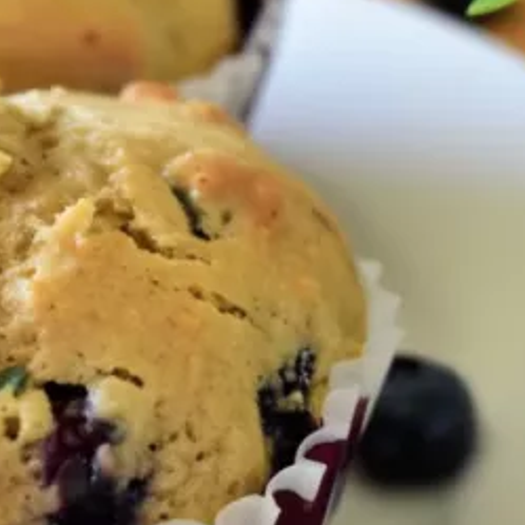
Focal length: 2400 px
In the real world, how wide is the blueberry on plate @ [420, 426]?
1.3cm
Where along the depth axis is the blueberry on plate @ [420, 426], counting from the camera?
24.2cm
